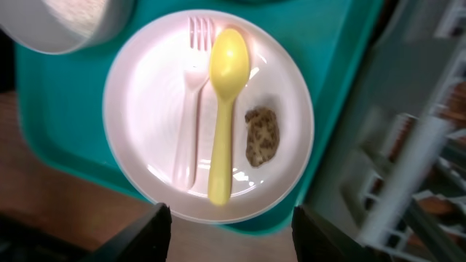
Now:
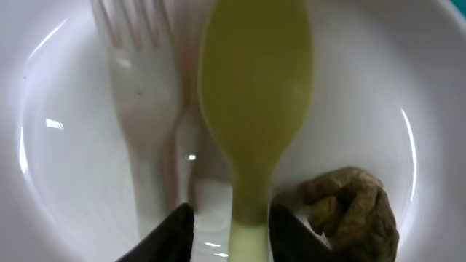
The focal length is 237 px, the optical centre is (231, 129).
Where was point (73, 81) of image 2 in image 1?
[160, 65]
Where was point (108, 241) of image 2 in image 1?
[156, 144]
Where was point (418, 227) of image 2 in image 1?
[292, 139]
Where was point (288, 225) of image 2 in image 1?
on the gripper
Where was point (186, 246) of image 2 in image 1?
on the gripper
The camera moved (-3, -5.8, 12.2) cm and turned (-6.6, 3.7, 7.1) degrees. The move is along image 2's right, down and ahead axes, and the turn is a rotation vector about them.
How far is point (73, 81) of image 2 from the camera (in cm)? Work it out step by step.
In image 1: (160, 65)
Lens distortion: small
Without the rotation = (160, 65) rotated by (6.6, -3.7, -7.1) degrees = (130, 44)
Disparity in x = 130 - 73 = 57 px
Pixels from centre = 130 - 231 = -101 px
Depth = (focal length * move right - pixels from centre * move ahead) / disparity = (237 * (-3) - (-101) * 12.2) / 57 = (-711 - (-1232.2)) / 57 = 521.2 / 57 = 9.1 cm
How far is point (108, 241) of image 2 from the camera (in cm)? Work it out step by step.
In image 1: (156, 144)
Lens distortion: small
Without the rotation = (156, 144) rotated by (6.6, -3.7, -7.1) degrees = (140, 127)
Disparity in y = 127 - 241 = -114 px
Pixels from centre = 127 - 129 = -2 px
Depth = (focal length * move down - pixels from centre * move ahead) / disparity = (237 * (-5.8) - (-2) * 12.2) / (-114) = (-1374.6 - (-24.4)) / (-114) = -1350.2 / (-114) = 11.8 cm
